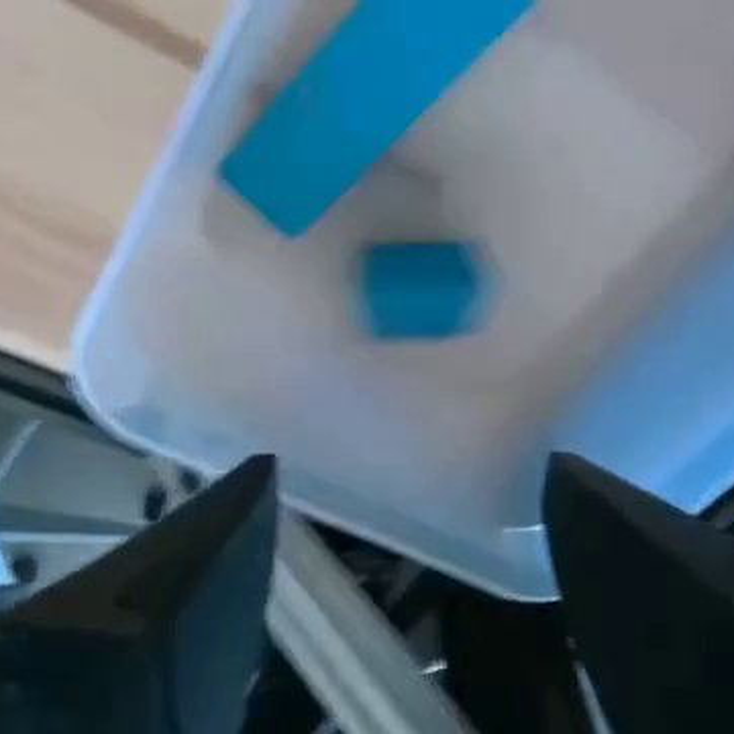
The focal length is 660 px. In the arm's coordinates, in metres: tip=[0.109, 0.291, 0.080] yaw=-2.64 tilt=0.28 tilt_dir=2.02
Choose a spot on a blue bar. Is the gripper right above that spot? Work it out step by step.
Blue bar: at (372, 102)
Spot straight below the gripper: (395, 299)
Gap right in the image ≈ -0.007 m
Gap up in the image ≈ 0.046 m
Image right, in the arm's axes = (cos(yaw), sin(yaw)) = (cos(-2.64), sin(-2.64)) = (-0.877, -0.481)
Image up, in the arm's axes = (-sin(yaw), cos(yaw)) = (0.481, -0.877)
Move = gap right × image right + gap up × image up = -0.007 × (-0.877, -0.481) + 0.046 × (0.481, -0.877) = (0.028, -0.037) m
New position = tip + move = (0.109, 0.291) + (0.028, -0.037) = (0.137, 0.254) m
Distance to move = √(0.028² + (-0.037)²) = 0.046 m
Lined up (within 0.02 m)? 0.046 ≥ 0.02, so no
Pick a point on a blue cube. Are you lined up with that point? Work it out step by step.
Blue cube: at (418, 286)
Spot straight below the gripper: (395, 299)
Gap right in the image ≈ 0.005 m
Gap up in the image ≈ 0.003 m
Image right, in the arm's axes = (cos(yaw), sin(yaw)) = (cos(-2.64), sin(-2.64)) = (-0.877, -0.481)
Image up, in the arm's axes = (-sin(yaw), cos(yaw)) = (0.481, -0.877)
Move = gap right × image right + gap up × image up = 0.005 × (-0.877, -0.481) + 0.003 × (0.481, -0.877) = (-0.003, -0.005) m
New position = tip + move = (0.109, 0.291) + (-0.003, -0.005) = (0.106, 0.286) m
Distance to move = √((-0.003)² + (-0.005)²) = 0.006 m
Lined up (within 0.02 m)? 0.006 < 0.02, so yes
